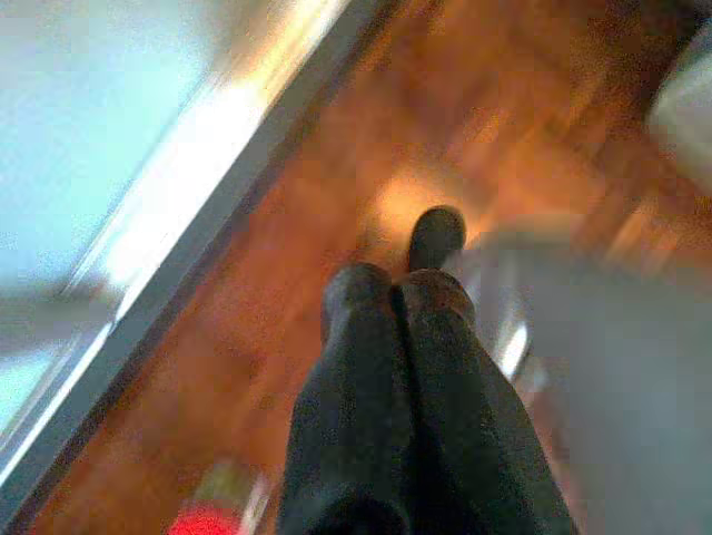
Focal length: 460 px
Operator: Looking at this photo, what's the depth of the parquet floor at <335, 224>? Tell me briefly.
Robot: About 62.3 centimetres.
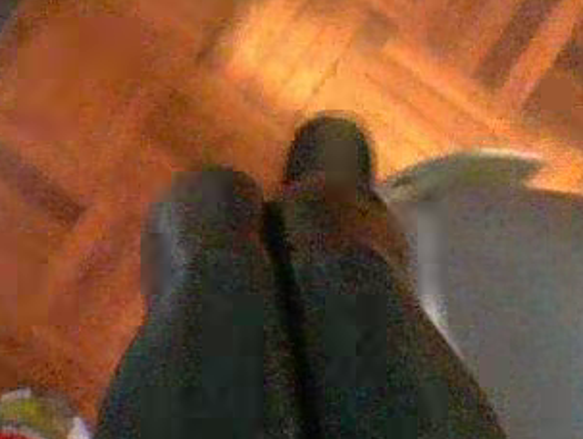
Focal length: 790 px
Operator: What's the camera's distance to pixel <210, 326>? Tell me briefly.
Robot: 6.3 centimetres from the camera.
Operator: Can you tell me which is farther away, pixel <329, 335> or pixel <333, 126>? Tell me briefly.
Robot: Pixel <333, 126>, I'd say.
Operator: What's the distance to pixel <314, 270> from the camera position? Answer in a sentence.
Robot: I'd estimate 7.2 centimetres.
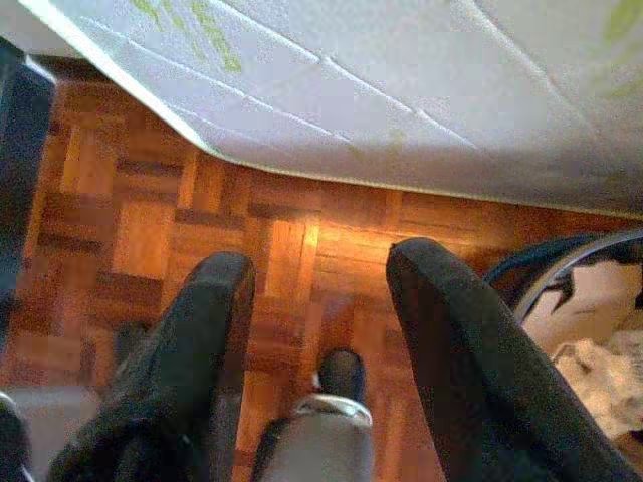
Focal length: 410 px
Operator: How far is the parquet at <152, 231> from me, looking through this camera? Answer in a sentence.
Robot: It's about 70.9 centimetres away.
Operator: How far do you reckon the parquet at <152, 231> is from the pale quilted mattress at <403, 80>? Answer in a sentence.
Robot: I get 53.8 centimetres.
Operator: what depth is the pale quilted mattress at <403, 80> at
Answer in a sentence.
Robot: The pale quilted mattress at <403, 80> sits about 32.9 centimetres away.
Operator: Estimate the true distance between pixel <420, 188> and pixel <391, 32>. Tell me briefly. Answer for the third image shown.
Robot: Around 42.1 centimetres.
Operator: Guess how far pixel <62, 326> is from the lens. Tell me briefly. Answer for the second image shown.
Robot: Around 61.1 centimetres.
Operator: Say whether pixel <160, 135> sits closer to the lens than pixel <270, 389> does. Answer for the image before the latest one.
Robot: No.
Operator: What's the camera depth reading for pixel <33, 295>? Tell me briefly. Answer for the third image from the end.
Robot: 49.8 centimetres.
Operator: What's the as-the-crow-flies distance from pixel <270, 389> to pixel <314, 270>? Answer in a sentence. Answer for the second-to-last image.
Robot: It comes to 1.5 centimetres.
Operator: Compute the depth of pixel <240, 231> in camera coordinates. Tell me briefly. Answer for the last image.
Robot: 68.9 centimetres from the camera.
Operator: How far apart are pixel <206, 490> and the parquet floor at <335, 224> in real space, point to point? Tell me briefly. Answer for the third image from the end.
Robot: 41.6 centimetres
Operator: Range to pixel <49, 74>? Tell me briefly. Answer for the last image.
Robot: Estimated at 75.3 centimetres.
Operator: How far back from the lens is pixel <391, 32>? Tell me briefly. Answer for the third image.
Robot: Roughly 27.3 centimetres from the viewpoint.
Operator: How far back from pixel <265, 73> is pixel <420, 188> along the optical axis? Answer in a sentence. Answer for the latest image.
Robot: It's 31.9 centimetres deeper.
